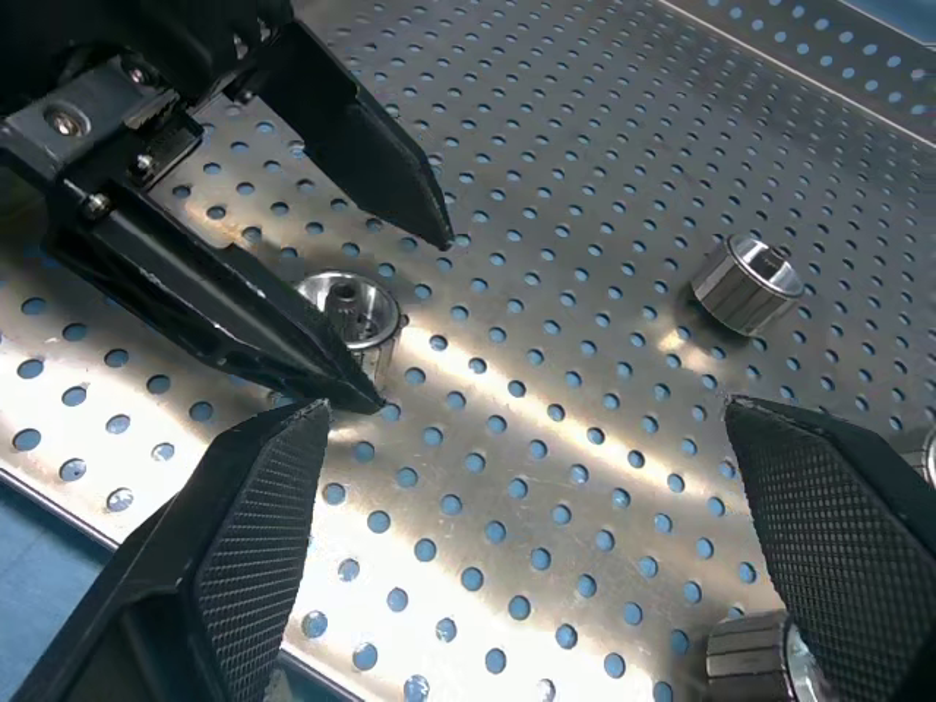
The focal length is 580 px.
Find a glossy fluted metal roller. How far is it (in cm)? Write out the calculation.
Position in the image: (746, 284)
Edges: (714, 316), (780, 250)
Size in the image = sqrt((780 - 714)^2 + (316 - 250)^2) = 93 px
Real size ≈ 3.6 cm
Depth = focal length * real size / size in the image = 580 * 3.6 / 93 = 22.5 cm
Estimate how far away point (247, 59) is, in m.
0.130
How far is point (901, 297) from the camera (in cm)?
28.8
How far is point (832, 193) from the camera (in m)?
0.323
